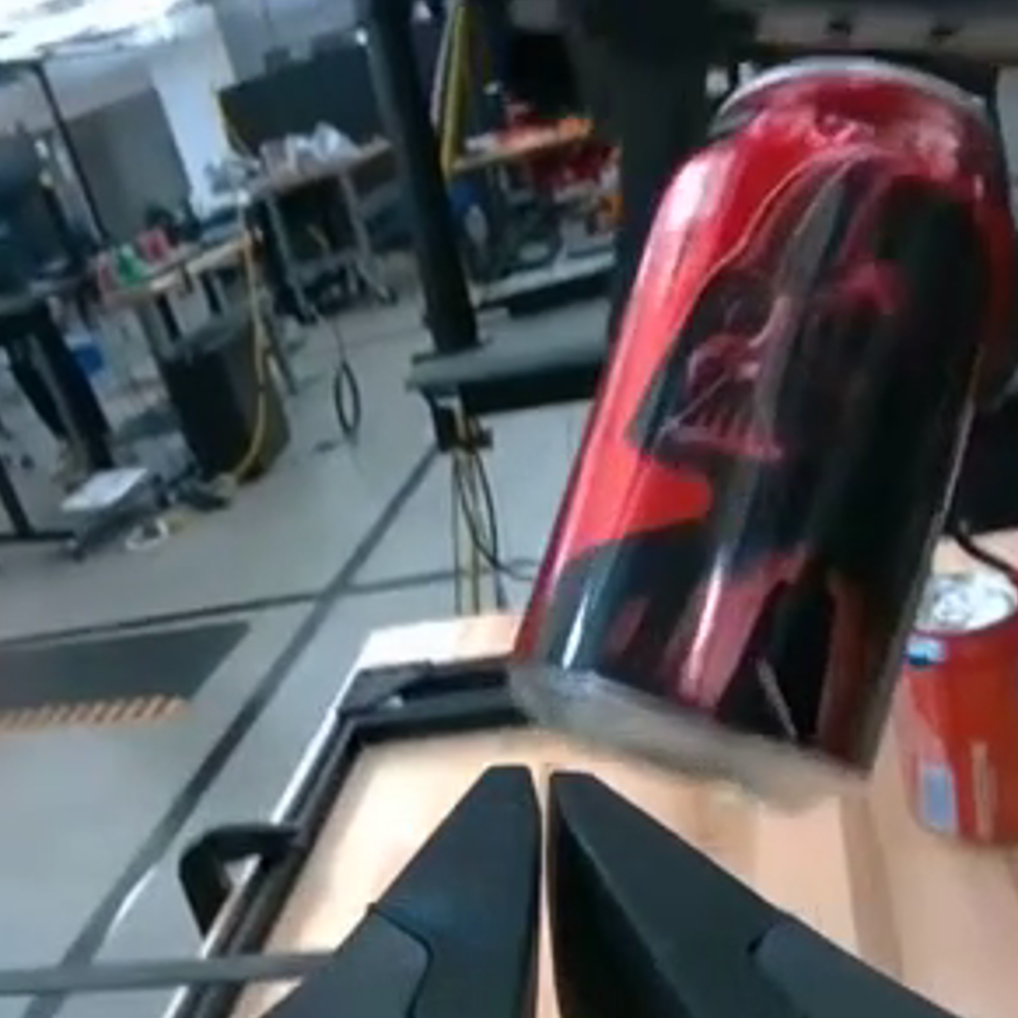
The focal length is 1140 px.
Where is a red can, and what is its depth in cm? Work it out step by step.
Pixel: (813, 341)
Edges: (608, 358), (954, 471)
Size in pixels = √((954 - 608)² + (471 - 358)²) = 364 px
Actual size ≈ 5.8 cm
Distance from the camera = focal length · actual size / size in pixels = 1140 · 5.8 / 364 = 18.2 cm
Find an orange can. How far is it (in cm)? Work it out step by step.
Pixel: (967, 736)
Edges: (959, 571), (974, 840)
Size in pixels = √((974 - 959)² + (840 - 571)²) = 269 px
Actual size ≈ 13.0 cm
Distance from the camera = focal length · actual size / size in pixels = 1140 · 13.0 / 269 = 55.1 cm
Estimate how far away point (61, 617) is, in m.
3.93
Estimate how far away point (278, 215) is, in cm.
581.0
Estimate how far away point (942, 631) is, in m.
0.51
